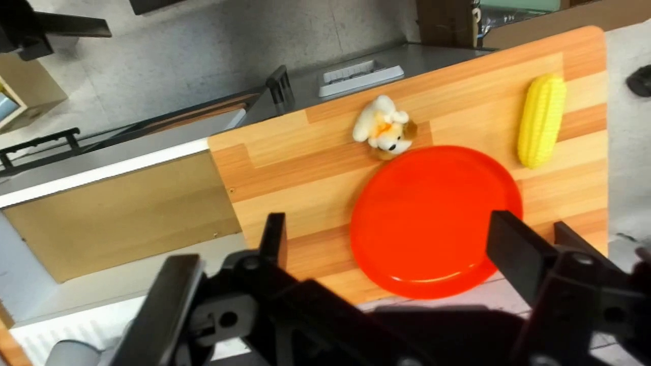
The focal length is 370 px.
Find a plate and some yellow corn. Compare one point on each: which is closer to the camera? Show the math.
Plate: pixel (432, 224), depth ≈ 41.4 cm
Yellow corn: pixel (542, 122), depth ≈ 34.6 cm
Comparison: 34.6 < 41.4
Answer: yellow corn
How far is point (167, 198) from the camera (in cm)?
50.4
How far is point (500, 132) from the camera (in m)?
0.383
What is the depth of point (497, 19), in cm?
51.4
